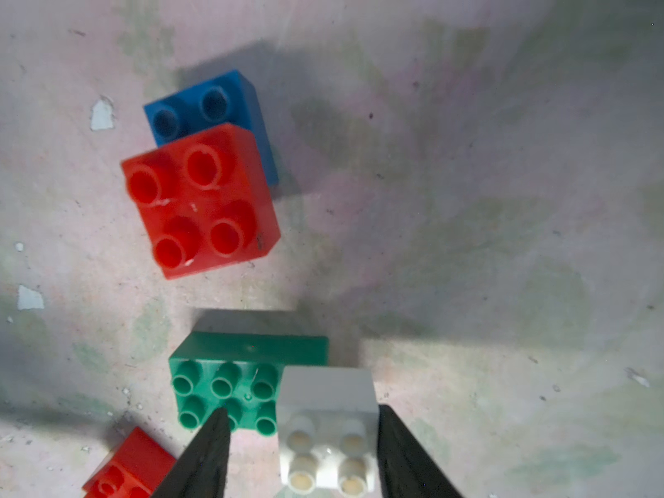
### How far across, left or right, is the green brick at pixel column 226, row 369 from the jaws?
2.6 cm to the left

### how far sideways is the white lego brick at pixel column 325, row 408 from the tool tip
0.9 cm to the right

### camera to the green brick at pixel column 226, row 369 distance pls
~10.6 cm

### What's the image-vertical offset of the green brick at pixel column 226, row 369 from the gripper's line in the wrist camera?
0.4 cm up

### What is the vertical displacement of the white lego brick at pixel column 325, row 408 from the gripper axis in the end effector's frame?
1.3 cm up

